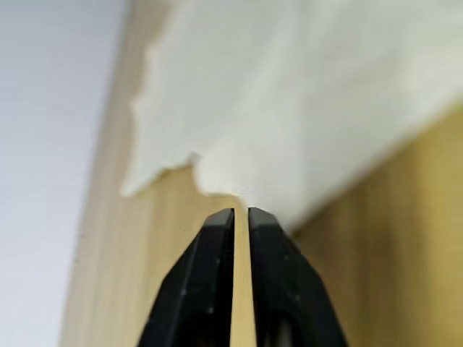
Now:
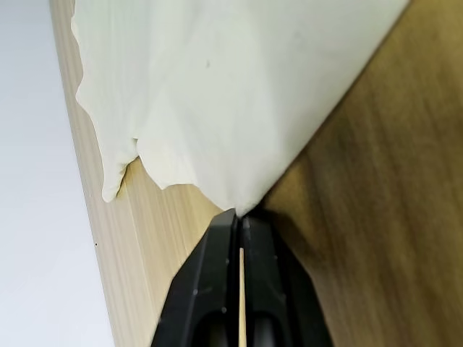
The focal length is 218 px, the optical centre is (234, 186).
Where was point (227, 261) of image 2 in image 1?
on the gripper
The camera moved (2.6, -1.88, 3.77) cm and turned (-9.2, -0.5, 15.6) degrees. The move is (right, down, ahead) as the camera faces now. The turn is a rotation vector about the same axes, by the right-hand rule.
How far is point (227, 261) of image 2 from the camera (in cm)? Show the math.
Match in image 1: it moves with the camera, so can't triangulate
Depth by eye ≈ 6.4 cm
